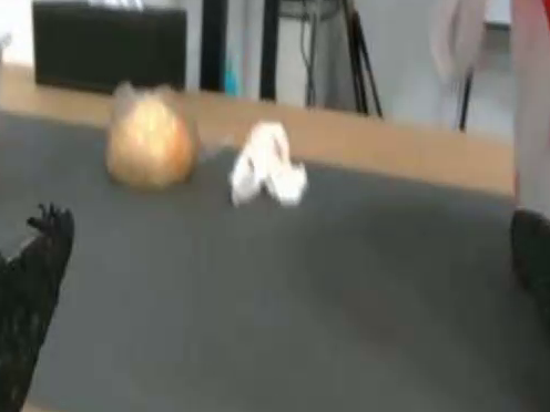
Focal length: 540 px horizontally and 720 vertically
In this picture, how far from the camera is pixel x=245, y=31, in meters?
1.49 m
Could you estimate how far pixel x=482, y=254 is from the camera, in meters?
0.44 m
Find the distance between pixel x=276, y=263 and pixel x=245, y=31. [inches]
46 in
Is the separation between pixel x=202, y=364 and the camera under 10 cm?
No
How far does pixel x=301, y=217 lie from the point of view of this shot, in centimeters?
46 cm
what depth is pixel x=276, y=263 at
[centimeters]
39 cm
